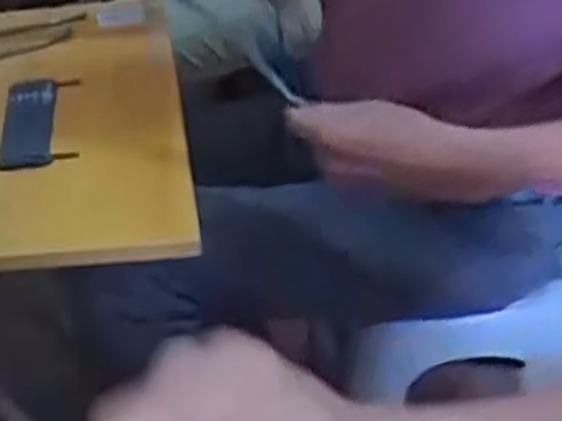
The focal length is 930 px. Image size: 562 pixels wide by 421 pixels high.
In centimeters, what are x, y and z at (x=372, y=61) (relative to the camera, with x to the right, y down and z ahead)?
(8.5, -14.5, 97.3)

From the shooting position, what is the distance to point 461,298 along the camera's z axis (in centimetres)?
95.9

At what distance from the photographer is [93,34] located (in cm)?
112.0

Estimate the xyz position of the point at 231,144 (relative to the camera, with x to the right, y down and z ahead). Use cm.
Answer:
(-5.3, -6.8, 99.6)

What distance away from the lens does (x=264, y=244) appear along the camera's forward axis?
2.888ft

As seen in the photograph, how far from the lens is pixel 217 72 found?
4.826 feet

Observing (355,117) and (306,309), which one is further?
(306,309)

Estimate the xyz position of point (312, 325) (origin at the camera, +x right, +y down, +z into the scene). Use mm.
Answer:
(30, 116, 958)

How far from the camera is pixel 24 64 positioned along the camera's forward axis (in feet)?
3.693

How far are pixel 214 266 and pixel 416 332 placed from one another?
27.2 cm

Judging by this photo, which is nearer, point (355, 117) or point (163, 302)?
point (355, 117)

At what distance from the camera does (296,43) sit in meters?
1.568

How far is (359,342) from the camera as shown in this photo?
1023 millimetres

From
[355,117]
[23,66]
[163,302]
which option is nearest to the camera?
[355,117]

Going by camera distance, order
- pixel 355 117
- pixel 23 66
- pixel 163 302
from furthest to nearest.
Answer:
pixel 23 66
pixel 163 302
pixel 355 117

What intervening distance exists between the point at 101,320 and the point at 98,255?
7.14 inches

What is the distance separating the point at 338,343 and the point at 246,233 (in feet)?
0.663

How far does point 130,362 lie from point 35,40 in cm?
43.0

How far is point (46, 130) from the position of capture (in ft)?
3.169

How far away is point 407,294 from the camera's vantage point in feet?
3.091

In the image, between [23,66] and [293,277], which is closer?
[293,277]

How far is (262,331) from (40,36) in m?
0.458

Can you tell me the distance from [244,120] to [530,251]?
12.52 inches
